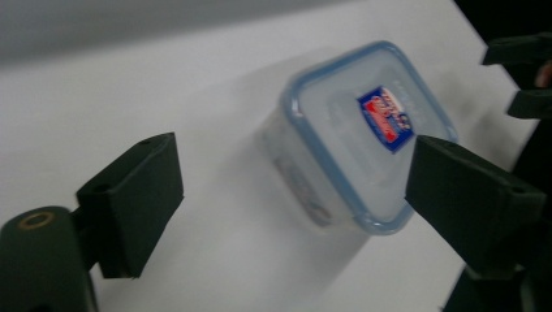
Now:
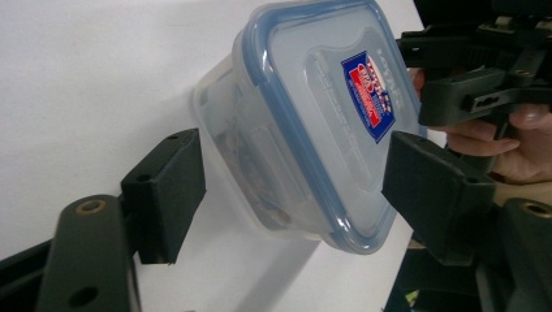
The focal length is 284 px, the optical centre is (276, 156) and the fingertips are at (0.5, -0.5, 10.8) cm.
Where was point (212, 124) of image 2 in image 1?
[271, 152]
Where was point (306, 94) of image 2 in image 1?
[327, 126]
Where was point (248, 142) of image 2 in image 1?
[293, 162]
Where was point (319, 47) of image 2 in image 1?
[338, 91]
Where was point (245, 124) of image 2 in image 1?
[289, 150]
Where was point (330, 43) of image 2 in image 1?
[347, 87]
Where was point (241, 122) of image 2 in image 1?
[287, 149]
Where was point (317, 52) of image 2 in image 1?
[335, 96]
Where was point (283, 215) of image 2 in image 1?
[325, 212]
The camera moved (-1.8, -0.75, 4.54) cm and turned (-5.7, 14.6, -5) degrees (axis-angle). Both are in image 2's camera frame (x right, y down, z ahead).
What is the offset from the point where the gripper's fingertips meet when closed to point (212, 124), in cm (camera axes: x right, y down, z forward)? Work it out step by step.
In image 1: (271, 152)
Lens distortion: small
Without the rotation = (271, 152) rotated by (5.7, -14.6, 5) degrees = (198, 119)
Parallax in x = 198 - 212 = -14 px
Pixels from centre = 198 - 276 = -78 px
Depth = (focal length * move right - pixels from centre * move ahead) / parallax = (284 * (-1.8) - (-78) * 4.54) / (-14) = (-511.2 - (-354.12)) / (-14) = -157.08 / (-14) = 11.2 cm
Right of the camera = (x - centre x) * depth / focal length = (212 - 276) * 11.2 / 284 = -2.5 cm
Down from the camera = (y - centre y) * depth / focal length = (124 - 156) * 11.2 / 284 = -1.3 cm
Offset = (right, down, depth) - fingertips = (-2.5, -1.3, 11.2) - (0.5, -0.5, 10.8) = (-3.0, -0.8, 0.4) cm
Would closing now pinch that exact spot? maybe
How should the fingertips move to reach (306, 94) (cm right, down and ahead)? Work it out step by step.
In image 1: (327, 126)
Lens distortion: small
Without the rotation = (327, 126) rotated by (5.7, -14.6, 5) degrees = (258, 99)
Parallax in x = 258 - 306 = -48 px
Pixels from centre = 258 - 276 = -18 px
Depth = (focal length * move right - pixels from centre * move ahead) / parallax = (284 * (-1.8) - (-18) * 4.54) / (-48) = (-511.2 - (-81.72)) / (-48) = -429.48 / (-48) = 8.9 cm
Right of the camera = (x - centre x) * depth / focal length = (306 - 276) * 8.9 / 284 = 0.9 cm
Down from the camera = (y - centre y) * depth / focal length = (94 - 156) * 8.9 / 284 = -1.9 cm
Offset = (right, down, depth) - fingertips = (0.9, -1.9, 8.9) - (0.5, -0.5, 10.8) = (0.4, -1.4, -1.9) cm
Would closing now pinch that exact spot? no
